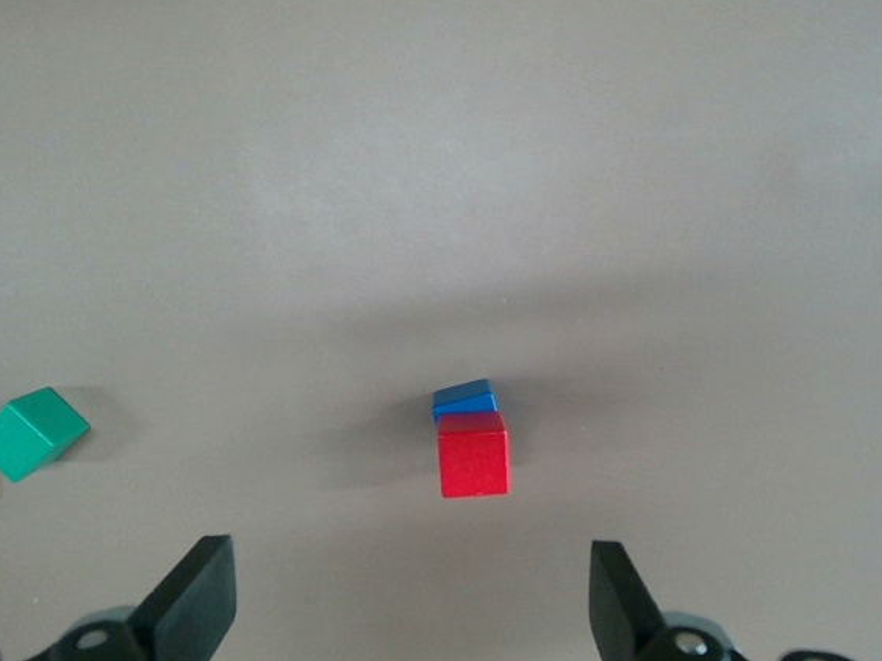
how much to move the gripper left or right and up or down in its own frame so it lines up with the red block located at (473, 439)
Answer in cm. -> Move 2.4 centimeters to the right and 4.7 centimeters down.
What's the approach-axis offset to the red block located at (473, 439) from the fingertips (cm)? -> About 26.1 centimeters, forward only.
